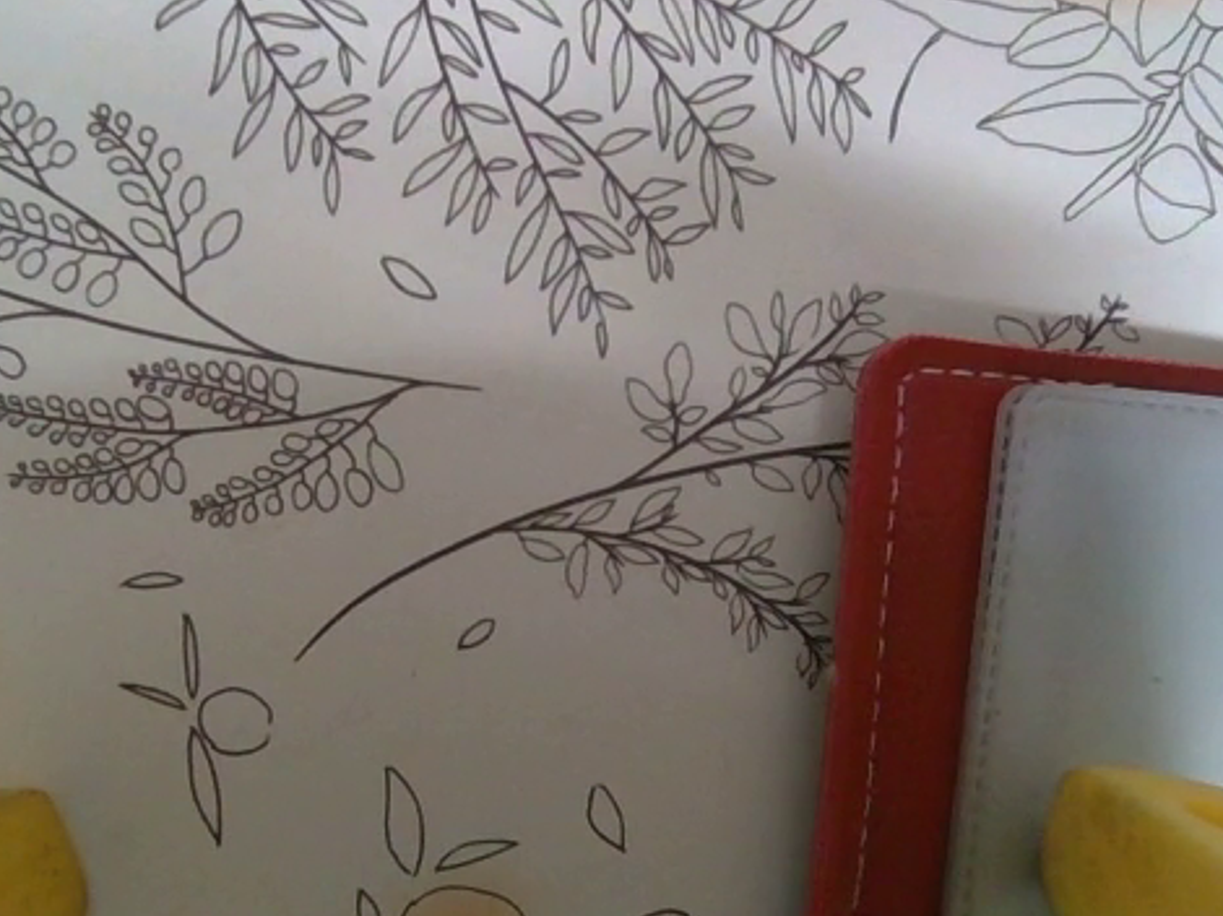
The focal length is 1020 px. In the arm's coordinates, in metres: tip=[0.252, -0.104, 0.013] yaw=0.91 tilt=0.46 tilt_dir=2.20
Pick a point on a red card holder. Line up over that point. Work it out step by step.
Red card holder: at (925, 433)
Spot straight below the gripper: (545, 805)
Error right in the picture ≈ 0.034 m
Error up in the picture ≈ 0.035 m
Picture right, in the arm's axes = (cos(yaw), sin(yaw)) = (cos(0.91), sin(0.91)) = (0.614, 0.790)
Picture up, in the arm's axes = (-sin(yaw), cos(yaw)) = (-0.790, 0.614)
Move = error right * picture right + error up * picture up = 0.034 * (0.614, 0.790) + 0.035 * (-0.790, 0.614) = (-0.007, 0.048) m
Target = tip + move = (0.252, -0.104) + (-0.007, 0.048) = (0.245, -0.056) m
Length of the move = sqrt((-0.007)^2 + 0.048^2) = 0.049 m
Already lined up (within 0.02 m)? 0.049 >= 0.02, so no
